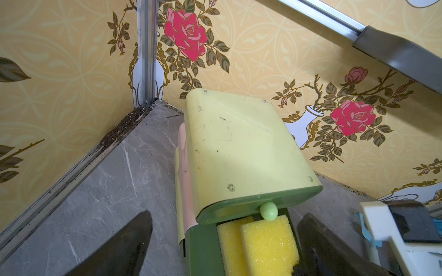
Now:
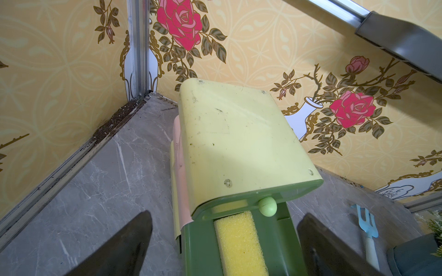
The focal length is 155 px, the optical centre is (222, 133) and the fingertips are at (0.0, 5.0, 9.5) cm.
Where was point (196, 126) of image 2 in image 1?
[201, 134]
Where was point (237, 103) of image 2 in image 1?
[240, 112]
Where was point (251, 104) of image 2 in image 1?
[253, 112]
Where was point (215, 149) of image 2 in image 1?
[219, 155]
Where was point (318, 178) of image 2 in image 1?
[317, 184]
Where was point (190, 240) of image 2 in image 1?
[194, 243]
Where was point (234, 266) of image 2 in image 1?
[236, 271]
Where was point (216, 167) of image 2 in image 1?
[220, 172]
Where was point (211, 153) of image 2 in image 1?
[215, 159]
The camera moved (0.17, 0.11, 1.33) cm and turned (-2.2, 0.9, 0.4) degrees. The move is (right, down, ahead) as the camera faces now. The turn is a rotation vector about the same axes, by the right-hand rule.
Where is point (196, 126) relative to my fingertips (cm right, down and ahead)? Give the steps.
Same point in image 1: (201, 134)
Lens distortion: small
Corrected for the turn = (201, 134) rotated by (2.2, -0.9, -0.4) degrees = (198, 128)
Parallax in x = 198 − 196 = 2 px, too small to triangulate
Depth by eye ≈ 20.4 cm
Right of the camera = (x − centre x) × depth / focal length = (196 − 222) × 20.4 / 155 = -3.4 cm
Down from the camera = (y − centre y) × depth / focal length = (126 − 133) × 20.4 / 155 = -0.9 cm
Offset = (right, down, depth) − fingertips = (-3.4, -0.9, 20.4) − (0.0, 5.0, 9.5) = (-3.4, -5.9, 10.9) cm
Between the fingers? no
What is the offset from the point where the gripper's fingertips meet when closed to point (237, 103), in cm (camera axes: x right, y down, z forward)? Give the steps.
Same point in image 1: (240, 112)
Lens distortion: small
Corrected for the turn = (240, 112) rotated by (2.2, -0.9, -0.4) degrees = (237, 106)
Parallax in y = 106 − 103 = 3 px, too small to triangulate
Depth by eye ≈ 26.2 cm
Right of the camera ≈ 2.6 cm
Down from the camera ≈ -4.8 cm
Offset = (right, down, depth) − fingertips = (2.6, -4.8, 26.2) − (0.0, 5.0, 9.5) = (2.6, -9.8, 16.7) cm
Between the fingers? no
